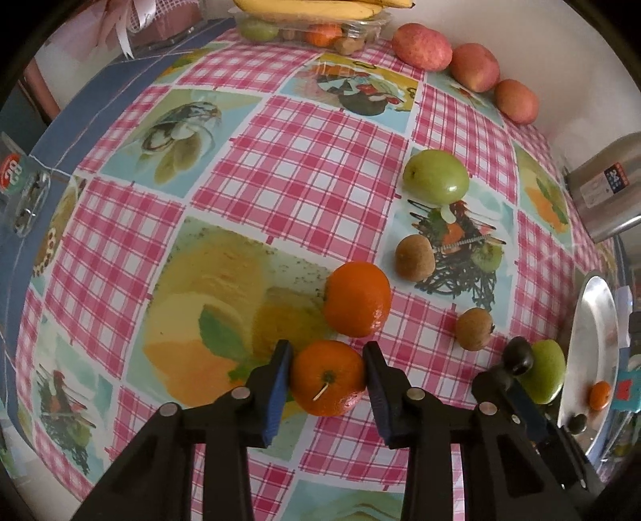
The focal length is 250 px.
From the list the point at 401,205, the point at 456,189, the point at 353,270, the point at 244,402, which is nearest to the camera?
the point at 244,402

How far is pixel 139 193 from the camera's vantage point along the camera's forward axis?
0.133 m

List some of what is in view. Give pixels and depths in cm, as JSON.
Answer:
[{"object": "small orange mandarin", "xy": [327, 381], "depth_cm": 9.7}]

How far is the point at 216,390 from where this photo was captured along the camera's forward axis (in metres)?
0.118

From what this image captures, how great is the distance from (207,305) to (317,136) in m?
0.139

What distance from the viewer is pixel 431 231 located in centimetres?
15.5

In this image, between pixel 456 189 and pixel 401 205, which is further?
pixel 401 205

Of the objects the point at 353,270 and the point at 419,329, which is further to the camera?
the point at 419,329

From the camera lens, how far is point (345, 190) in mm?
152

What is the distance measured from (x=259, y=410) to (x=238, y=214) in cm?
11.2

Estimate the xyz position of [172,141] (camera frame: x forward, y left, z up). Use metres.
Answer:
(0.145, 0.122, 0.113)

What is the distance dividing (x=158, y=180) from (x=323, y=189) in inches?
4.76

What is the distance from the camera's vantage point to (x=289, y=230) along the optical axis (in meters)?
0.142

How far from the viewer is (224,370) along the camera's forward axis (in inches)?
4.77

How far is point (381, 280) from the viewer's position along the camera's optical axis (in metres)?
0.111

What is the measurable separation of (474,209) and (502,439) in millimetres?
171

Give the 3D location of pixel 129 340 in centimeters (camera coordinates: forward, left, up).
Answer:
(11.5, 12.2, -3.6)

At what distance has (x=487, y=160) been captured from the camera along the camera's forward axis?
17.8 cm
